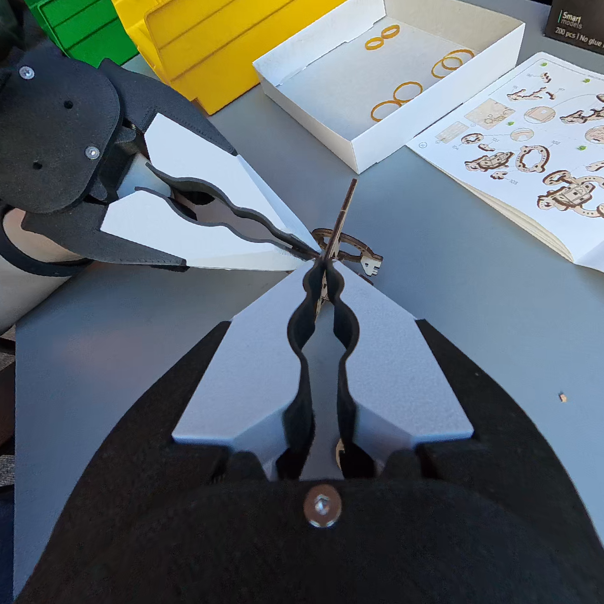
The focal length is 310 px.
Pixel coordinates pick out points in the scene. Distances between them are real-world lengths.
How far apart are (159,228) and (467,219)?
0.19 metres

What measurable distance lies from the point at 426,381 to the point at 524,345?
0.13m

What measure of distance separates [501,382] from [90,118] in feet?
0.78

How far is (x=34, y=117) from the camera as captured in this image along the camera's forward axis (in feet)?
0.48

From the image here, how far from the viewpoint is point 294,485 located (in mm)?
55

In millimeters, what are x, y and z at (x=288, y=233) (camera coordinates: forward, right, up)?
(160, -6, 36)

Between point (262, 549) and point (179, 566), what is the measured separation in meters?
0.01

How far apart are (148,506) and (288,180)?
0.27 meters

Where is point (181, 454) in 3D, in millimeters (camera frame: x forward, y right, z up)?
(65, -23, -30)

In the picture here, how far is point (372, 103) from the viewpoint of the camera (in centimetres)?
28.4

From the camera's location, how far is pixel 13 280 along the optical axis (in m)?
0.27

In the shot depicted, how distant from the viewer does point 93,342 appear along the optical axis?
0.27 m

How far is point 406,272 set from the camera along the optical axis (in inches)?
8.03

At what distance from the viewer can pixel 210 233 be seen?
0.16 meters

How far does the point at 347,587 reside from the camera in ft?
0.14

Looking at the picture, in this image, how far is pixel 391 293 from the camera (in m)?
0.20

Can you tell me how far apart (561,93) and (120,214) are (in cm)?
31.5

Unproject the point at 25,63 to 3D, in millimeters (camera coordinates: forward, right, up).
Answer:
(144, -120, 106)
